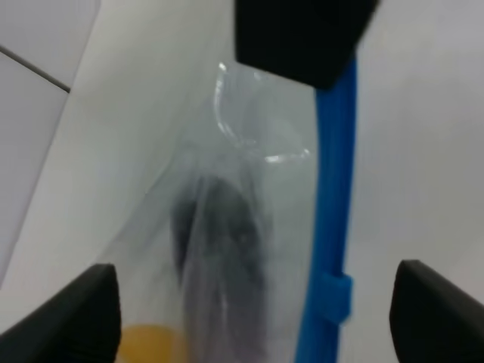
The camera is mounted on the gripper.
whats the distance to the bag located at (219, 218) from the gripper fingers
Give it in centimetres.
around 12.1 cm
